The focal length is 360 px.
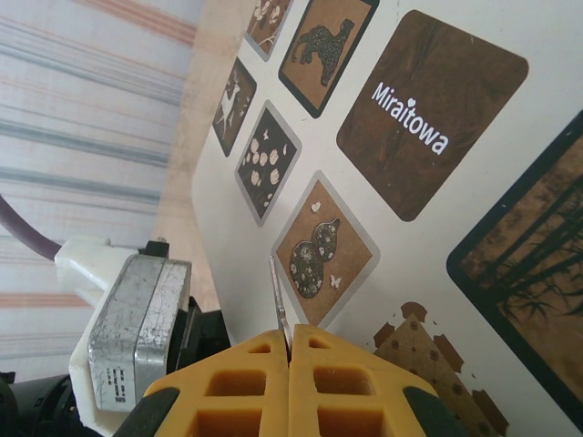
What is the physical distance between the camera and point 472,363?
2.69 inches

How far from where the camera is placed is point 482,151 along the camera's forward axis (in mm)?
72

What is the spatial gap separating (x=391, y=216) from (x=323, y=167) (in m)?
0.03

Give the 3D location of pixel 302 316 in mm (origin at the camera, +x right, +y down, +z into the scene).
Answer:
(4, 32, 114)

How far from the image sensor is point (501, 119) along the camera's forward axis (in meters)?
0.07

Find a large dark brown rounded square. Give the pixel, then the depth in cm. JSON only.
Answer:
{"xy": [433, 115], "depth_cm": 8.2}

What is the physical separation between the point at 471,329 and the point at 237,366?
0.05 metres

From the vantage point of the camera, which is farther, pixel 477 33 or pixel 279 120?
pixel 279 120

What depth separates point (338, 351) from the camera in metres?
0.08

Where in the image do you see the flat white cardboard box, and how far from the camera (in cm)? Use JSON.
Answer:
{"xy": [410, 251], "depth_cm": 8.4}

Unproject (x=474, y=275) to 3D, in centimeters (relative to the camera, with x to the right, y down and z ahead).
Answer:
(3.6, 1.2, 7.0)

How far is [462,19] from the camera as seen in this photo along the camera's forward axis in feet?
0.26

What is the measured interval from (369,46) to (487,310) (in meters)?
0.08

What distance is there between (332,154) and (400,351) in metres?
0.06

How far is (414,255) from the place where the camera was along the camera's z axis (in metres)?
0.08

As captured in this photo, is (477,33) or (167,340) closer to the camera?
(477,33)

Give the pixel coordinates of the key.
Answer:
[278, 296]

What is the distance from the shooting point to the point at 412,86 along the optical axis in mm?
89

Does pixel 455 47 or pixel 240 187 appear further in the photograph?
pixel 240 187

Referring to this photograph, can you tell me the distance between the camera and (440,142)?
8.0cm
